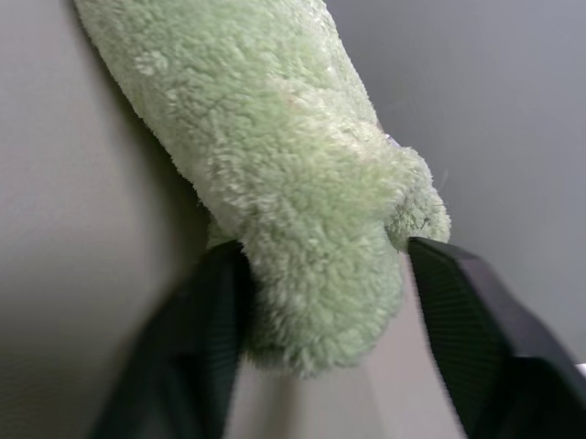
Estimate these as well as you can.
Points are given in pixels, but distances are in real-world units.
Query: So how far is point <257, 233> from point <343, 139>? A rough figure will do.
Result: 3 cm
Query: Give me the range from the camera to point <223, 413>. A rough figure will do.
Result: 7 cm
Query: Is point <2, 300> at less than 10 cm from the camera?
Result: Yes
